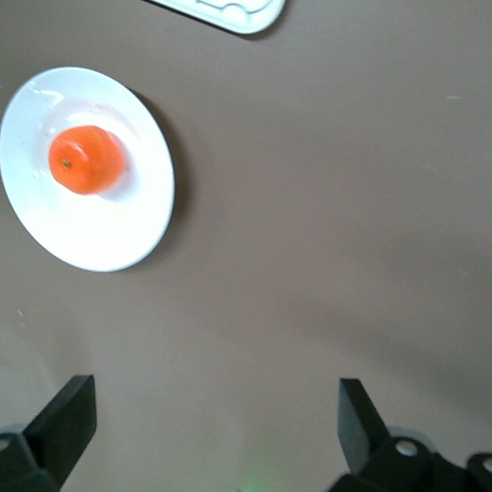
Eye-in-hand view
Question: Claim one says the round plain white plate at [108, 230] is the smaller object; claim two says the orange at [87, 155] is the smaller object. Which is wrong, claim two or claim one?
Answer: Claim one.

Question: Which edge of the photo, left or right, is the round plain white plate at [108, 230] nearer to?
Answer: Left.

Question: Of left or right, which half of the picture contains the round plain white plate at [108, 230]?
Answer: Left.

